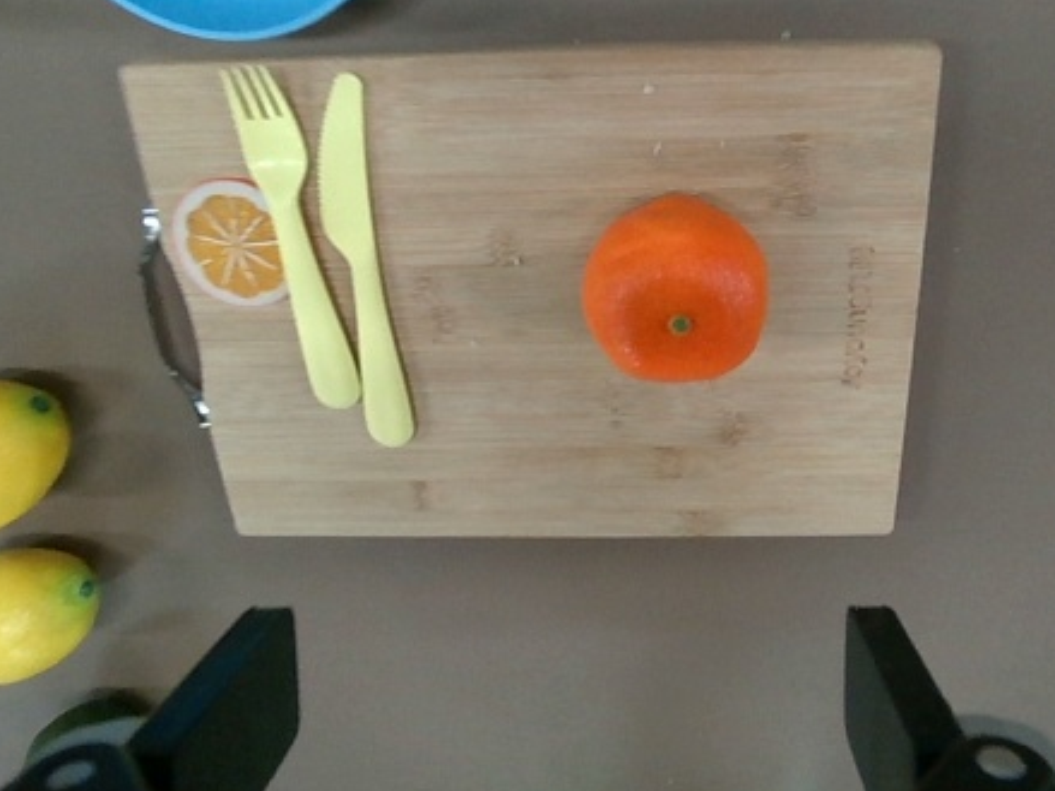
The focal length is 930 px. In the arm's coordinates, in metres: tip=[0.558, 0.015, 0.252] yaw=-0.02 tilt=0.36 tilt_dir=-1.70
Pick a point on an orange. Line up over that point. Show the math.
Orange: pixel (676, 277)
Going straight down, the gripper lands at: (630, 170)
Offset right in the picture ≈ 0.019 m
Offset up in the picture ≈ -0.022 m
Picture right, in the arm's axes = (cos(yaw), sin(yaw)) = (cos(-0.02), sin(-0.02)) = (1.000, -0.020)
Picture up, in the arm's axes = (-sin(yaw), cos(yaw)) = (0.020, 1.000)
Move = offset right × picture right + offset up × picture up = 0.019 × (1.000, -0.020) + (-0.022) × (0.020, 1.000) = (0.019, -0.022) m
Target = tip + move = (0.558, 0.015) + (0.019, -0.022) = (0.577, -0.007) m
Length of the move = √(0.019² + (-0.022)²) = 0.029 m
Lined up before moving (within 0.02 m)? 0.029 ≥ 0.02, so no
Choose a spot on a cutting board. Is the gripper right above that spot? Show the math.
Cutting board: pixel (505, 155)
Going straight down, the gripper lands at: (630, 170)
Offset right in the picture ≈ -0.050 m
Offset up in the picture ≈ 0.007 m
Picture right, in the arm's axes = (cos(yaw), sin(yaw)) = (cos(-0.02), sin(-0.02)) = (1.000, -0.020)
Picture up, in the arm's axes = (-sin(yaw), cos(yaw)) = (0.020, 1.000)
Move = offset right × picture right + offset up × picture up = -0.050 × (1.000, -0.020) + 0.007 × (0.020, 1.000) = (-0.050, 0.008) m
Target = tip + move = (0.558, 0.015) + (-0.050, 0.008) = (0.508, 0.023) m
Length of the move = √((-0.050)² + 0.008²) = 0.051 m
Lined up (within 0.02 m)? 0.051 ≥ 0.02, so no
